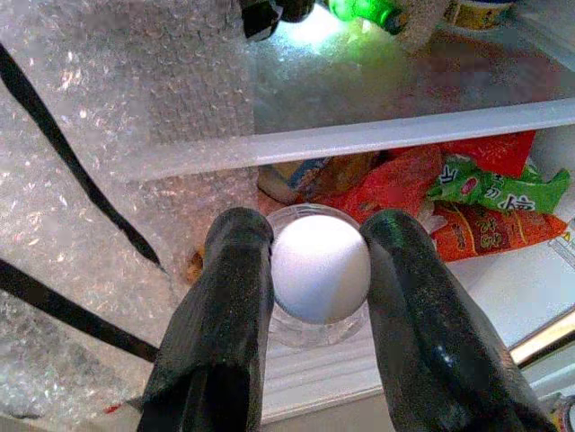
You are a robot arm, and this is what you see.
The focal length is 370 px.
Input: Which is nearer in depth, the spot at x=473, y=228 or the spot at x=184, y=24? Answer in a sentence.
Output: The spot at x=184, y=24 is closer.
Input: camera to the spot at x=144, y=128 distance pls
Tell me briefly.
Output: Close to 0.224 m.
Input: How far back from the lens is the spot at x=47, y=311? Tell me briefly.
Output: About 0.183 m from the camera.
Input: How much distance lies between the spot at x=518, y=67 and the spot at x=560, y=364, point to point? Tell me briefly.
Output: Straight line: 0.471 m.
